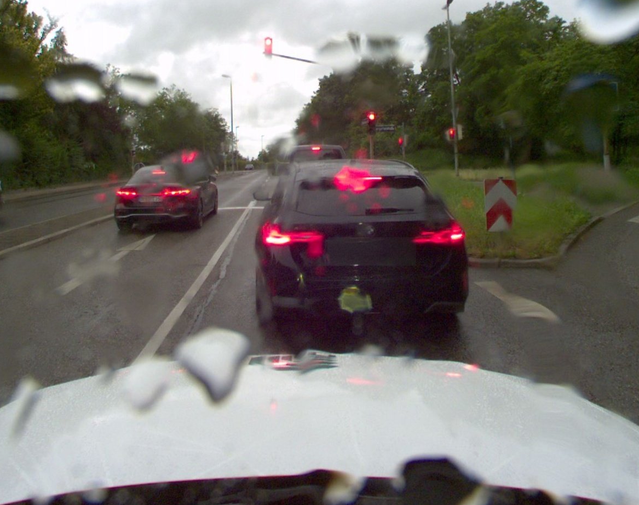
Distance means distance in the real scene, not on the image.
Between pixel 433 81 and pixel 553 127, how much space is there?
107 ft

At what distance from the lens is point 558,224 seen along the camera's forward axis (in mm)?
9053

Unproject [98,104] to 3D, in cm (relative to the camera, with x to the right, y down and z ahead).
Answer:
(-1685, -1098, 3799)

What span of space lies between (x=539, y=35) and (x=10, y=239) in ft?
143

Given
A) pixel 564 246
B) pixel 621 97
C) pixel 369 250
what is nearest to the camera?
pixel 369 250

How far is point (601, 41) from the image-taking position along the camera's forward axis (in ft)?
59.0

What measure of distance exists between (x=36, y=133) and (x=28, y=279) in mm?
27027

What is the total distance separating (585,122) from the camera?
17.8 m

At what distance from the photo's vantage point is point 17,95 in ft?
83.5

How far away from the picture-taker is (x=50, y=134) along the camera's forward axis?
3407 centimetres

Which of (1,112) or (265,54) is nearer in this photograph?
(265,54)

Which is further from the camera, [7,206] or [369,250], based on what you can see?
[7,206]

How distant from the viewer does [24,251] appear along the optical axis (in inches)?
357

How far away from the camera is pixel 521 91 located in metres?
19.1

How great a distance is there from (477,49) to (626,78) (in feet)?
97.6

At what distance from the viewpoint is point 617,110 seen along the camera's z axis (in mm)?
17489

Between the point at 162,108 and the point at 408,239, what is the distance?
2785 inches

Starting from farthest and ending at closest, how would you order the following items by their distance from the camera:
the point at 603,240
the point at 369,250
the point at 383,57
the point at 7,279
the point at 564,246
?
1. the point at 383,57
2. the point at 603,240
3. the point at 564,246
4. the point at 7,279
5. the point at 369,250

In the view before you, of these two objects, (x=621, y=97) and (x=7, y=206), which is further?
(x=621, y=97)

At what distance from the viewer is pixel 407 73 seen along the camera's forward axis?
58.0 m

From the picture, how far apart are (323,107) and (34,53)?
136ft

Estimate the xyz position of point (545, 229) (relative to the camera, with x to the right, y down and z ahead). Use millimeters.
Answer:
(3453, -393, 8529)

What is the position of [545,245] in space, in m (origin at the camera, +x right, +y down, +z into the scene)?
(3.17, -0.15, 7.88)
